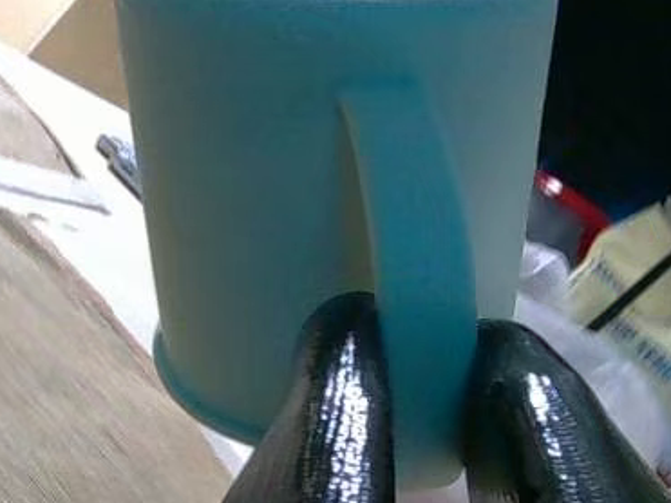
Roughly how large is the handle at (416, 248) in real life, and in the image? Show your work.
Actual size ≈ 5.2 cm
Edge pixels: (391, 81), (451, 478)
Size in the image = sqrt((451 - 391)^2 + (478 - 81)^2) = 402 px
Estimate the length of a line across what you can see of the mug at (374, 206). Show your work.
Actual size ≈ 6.7 cm
Edge pixels: (141, 175), (523, 227)
Size in the image = sqrt((523 - 141)^2 + (227 - 175)^2) = 386 px
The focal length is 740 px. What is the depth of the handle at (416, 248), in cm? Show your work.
Depth = focal length * actual size / size in the image = 740 * 5.2 / 402 = 9.6 cm
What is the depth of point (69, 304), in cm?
28.2
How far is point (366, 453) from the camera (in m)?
0.067
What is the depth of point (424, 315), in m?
0.087
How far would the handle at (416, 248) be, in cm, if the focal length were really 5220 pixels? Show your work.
Depth = focal length * actual size / size in the image = 5220 * 5.2 / 402 = 67.5 cm
